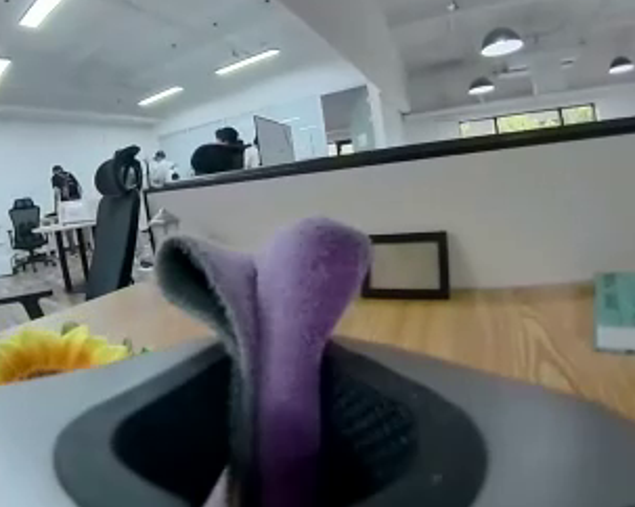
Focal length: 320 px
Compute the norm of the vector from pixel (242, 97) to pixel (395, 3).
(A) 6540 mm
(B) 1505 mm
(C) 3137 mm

(C) 3137 mm

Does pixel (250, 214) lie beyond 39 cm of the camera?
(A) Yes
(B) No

(A) Yes

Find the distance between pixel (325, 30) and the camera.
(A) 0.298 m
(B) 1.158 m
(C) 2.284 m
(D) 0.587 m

(C) 2.284 m

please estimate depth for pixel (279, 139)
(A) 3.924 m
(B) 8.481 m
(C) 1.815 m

(A) 3.924 m

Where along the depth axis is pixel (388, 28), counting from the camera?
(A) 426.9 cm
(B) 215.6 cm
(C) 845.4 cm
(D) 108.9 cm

(A) 426.9 cm

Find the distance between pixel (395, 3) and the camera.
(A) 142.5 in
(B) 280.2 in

(A) 142.5 in

